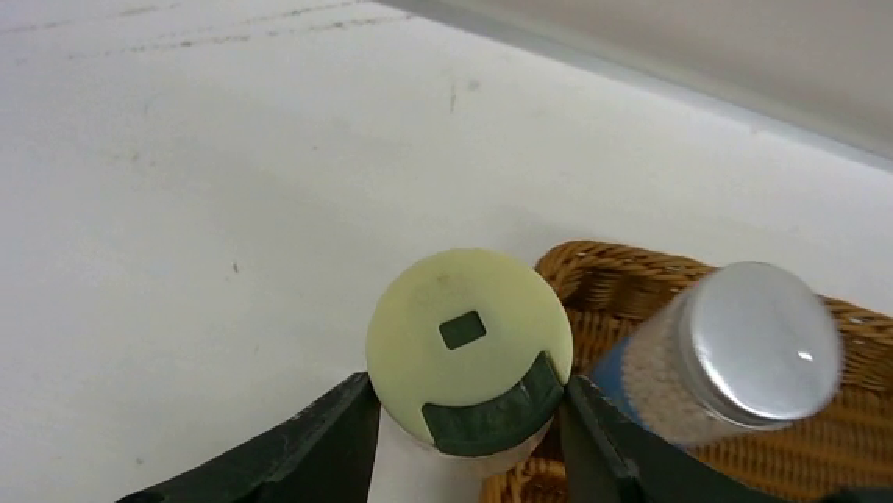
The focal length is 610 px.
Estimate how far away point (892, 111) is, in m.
0.450
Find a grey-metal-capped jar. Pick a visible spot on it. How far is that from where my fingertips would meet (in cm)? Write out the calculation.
Where the fingertips would meet: pixel (468, 389), depth ≈ 14.9 cm
Grey-metal-capped jar: pixel (740, 355), depth ≈ 20.6 cm
Ahead = object depth - fingertip depth = 20.6 - 14.9 = 5.7 cm
Right of the fingertips ≈ 9.0 cm
Down from the fingertips ≈ -0.5 cm
Total distance = √(ahead² + right² + down²) = √(5.7² + 9.0² + (-0.5)²) = 10.7 cm
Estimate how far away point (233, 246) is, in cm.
34.9
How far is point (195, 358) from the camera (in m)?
0.324
